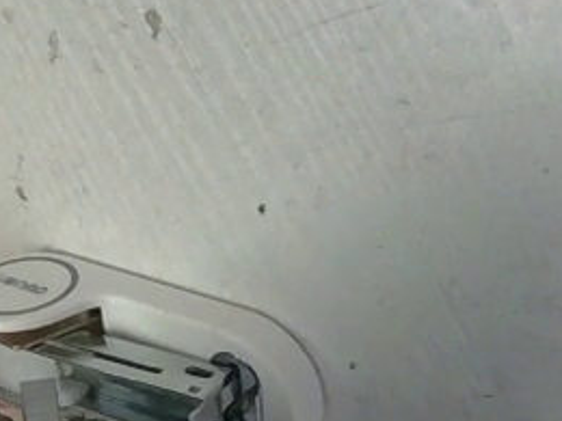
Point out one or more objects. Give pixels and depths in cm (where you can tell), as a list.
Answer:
- opened pink-and-white stapler [122, 350]: 15.7 cm
- short staple strip [39, 415]

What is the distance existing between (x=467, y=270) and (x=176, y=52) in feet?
0.17

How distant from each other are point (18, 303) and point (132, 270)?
0.02 meters

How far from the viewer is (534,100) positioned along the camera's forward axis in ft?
0.39

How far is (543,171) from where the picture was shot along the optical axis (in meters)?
0.12

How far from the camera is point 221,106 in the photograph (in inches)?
5.60

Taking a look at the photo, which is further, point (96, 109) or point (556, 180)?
point (96, 109)

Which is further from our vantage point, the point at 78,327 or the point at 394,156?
the point at 78,327

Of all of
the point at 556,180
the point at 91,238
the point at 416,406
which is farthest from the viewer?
the point at 91,238

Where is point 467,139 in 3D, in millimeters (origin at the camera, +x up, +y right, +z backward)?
(8, 22, -124)

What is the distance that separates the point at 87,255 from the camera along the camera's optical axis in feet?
0.56

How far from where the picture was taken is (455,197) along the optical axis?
0.419 ft

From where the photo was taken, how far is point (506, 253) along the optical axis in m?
0.13

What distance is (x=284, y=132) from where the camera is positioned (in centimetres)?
13.8

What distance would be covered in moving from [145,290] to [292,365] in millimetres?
29

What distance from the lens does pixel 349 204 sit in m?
0.14

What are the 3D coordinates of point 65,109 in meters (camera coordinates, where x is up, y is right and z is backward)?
(0.018, -0.037, -0.160)

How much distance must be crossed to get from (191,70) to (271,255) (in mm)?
31
